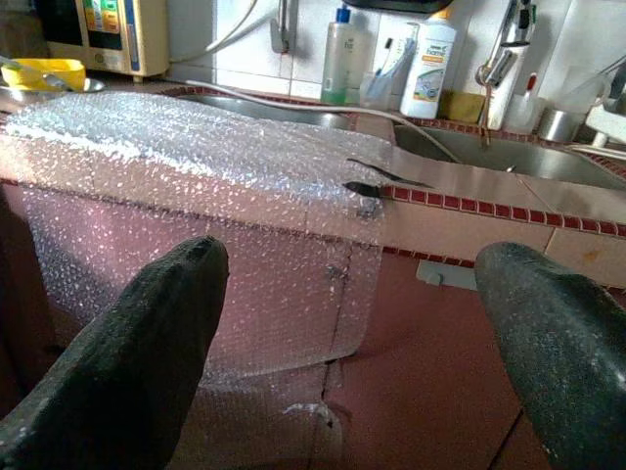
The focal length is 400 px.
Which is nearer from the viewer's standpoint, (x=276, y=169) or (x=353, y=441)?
(x=276, y=169)

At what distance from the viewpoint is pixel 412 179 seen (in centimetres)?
48.2

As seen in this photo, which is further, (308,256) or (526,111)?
(526,111)

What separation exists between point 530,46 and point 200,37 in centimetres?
73.0

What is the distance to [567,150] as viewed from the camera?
81.0 cm

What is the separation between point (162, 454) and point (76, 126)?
51.9cm

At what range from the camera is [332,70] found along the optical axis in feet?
2.813

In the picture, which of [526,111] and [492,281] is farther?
[526,111]

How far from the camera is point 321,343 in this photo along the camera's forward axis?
22.11 inches

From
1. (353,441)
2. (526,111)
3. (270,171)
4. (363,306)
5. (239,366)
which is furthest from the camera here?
(526,111)

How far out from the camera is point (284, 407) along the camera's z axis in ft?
2.142

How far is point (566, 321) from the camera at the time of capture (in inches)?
2.64

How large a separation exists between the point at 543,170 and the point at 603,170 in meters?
0.132

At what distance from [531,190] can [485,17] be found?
1.655 ft

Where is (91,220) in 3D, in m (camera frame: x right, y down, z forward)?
(-0.293, -0.007, 0.517)

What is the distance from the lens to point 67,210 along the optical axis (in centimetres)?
51.6

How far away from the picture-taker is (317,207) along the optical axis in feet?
1.467

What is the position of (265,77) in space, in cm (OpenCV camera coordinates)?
(-11.4, -35.3, 93.6)

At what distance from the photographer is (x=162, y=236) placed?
51.0cm

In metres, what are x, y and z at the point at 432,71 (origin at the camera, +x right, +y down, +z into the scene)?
(0.247, -0.320, 0.815)

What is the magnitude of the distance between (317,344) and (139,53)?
675 millimetres

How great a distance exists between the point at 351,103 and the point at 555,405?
89.7 cm

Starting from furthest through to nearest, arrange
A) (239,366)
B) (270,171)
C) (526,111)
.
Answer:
(526,111) → (239,366) → (270,171)
